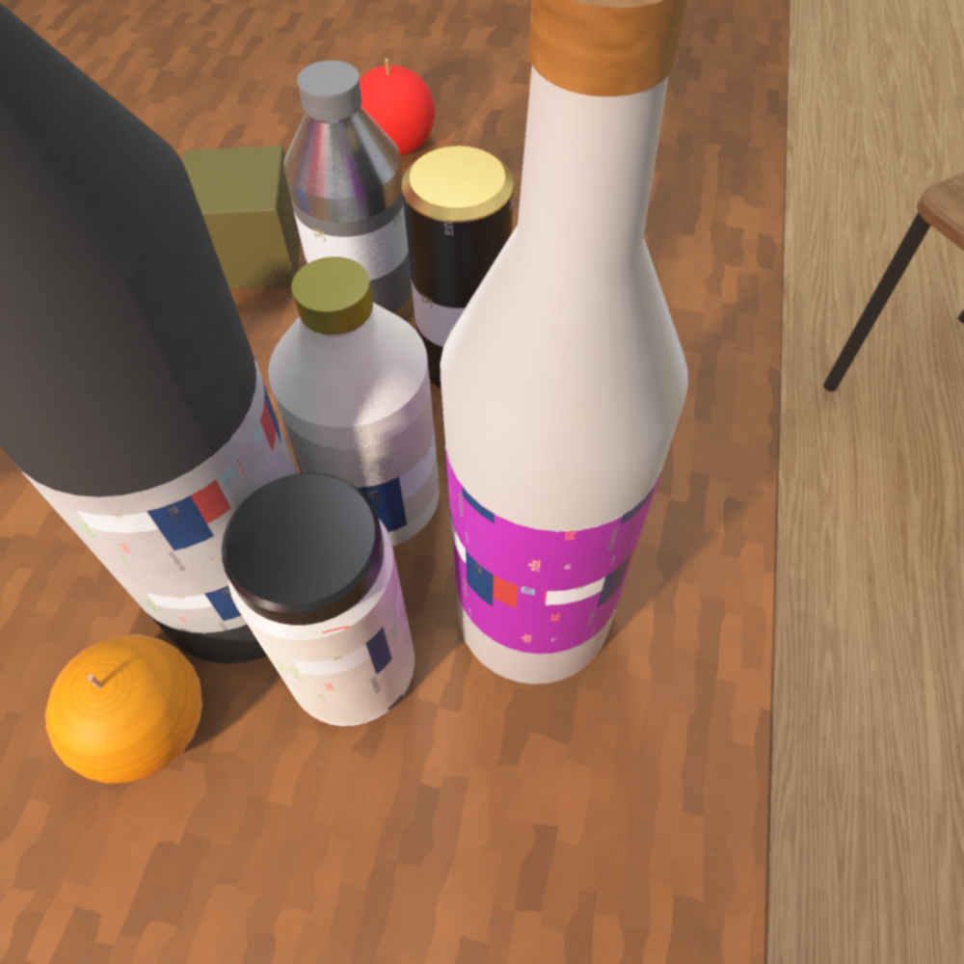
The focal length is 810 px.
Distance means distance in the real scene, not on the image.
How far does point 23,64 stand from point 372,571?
170 mm

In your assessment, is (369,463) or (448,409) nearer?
(448,409)

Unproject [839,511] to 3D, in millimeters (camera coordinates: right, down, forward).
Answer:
(658, 54, 1492)

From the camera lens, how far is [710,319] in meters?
0.51

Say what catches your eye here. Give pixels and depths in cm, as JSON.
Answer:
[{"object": "bottle", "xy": [358, 394], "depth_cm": 33.0}]

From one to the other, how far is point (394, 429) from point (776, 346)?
0.898ft

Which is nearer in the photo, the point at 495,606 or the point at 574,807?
the point at 495,606

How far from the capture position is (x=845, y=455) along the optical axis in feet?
5.11

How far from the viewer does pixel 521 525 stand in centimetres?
26.1

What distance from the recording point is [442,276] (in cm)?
40.0

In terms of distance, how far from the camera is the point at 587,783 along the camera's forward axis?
362mm

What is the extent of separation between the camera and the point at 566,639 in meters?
0.34

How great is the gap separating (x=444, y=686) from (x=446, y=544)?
77 mm

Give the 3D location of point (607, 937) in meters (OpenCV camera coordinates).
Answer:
(0.051, 0.185, 0.329)

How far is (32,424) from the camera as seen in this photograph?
229 mm

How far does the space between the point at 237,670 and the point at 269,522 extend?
13.9 cm

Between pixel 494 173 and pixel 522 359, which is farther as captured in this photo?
pixel 494 173

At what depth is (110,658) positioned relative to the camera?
33.6 cm
